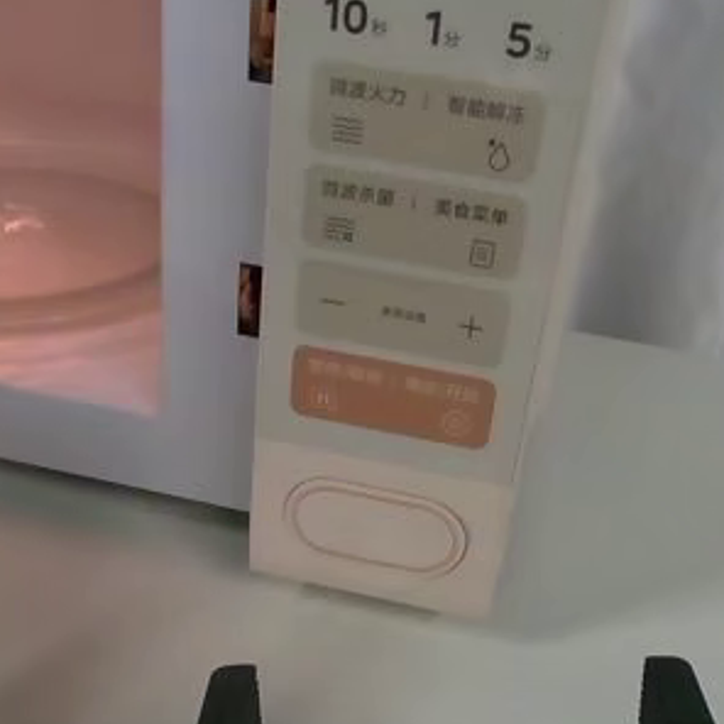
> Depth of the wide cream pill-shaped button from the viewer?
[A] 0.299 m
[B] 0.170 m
[A] 0.299 m
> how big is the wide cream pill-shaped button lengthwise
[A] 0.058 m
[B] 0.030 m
[A] 0.058 m
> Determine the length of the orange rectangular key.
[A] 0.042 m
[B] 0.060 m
[B] 0.060 m
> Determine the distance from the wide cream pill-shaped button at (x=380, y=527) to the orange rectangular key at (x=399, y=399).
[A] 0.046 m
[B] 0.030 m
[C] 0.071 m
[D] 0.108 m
[A] 0.046 m
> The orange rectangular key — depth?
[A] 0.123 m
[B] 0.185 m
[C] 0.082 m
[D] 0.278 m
[D] 0.278 m
